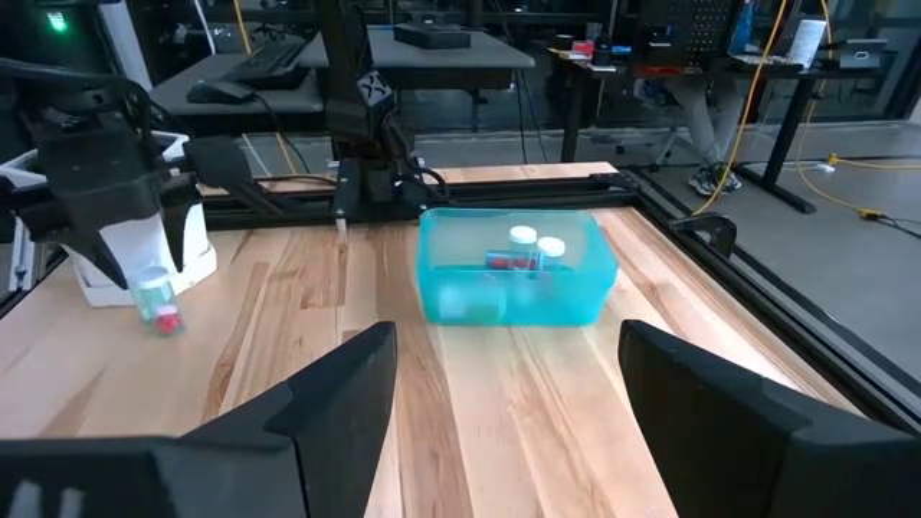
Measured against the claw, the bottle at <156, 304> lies left.
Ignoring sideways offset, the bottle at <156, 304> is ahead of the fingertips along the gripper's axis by 25cm.
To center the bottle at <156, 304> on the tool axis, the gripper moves 28cm left and 12cm down.
